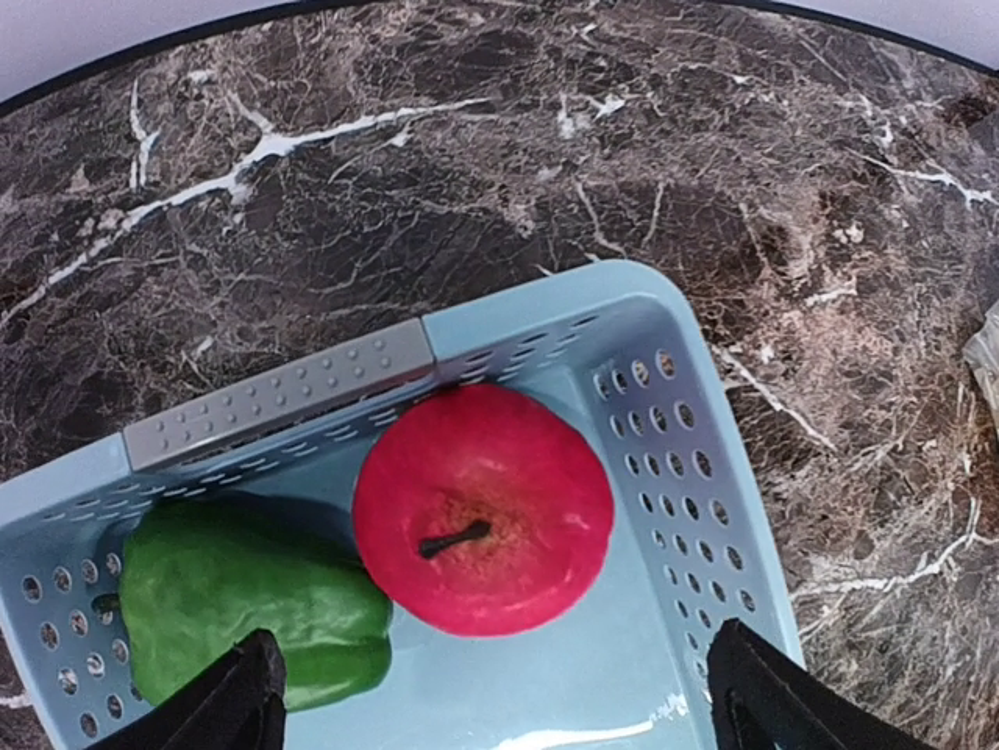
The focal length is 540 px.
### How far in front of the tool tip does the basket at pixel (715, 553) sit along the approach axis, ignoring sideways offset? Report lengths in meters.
0.049

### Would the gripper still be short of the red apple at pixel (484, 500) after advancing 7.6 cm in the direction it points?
No.

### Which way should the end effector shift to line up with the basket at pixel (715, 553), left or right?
right

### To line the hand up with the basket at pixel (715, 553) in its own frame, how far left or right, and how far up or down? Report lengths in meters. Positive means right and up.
[0.066, -0.020]

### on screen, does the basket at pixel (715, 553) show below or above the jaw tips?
Above.

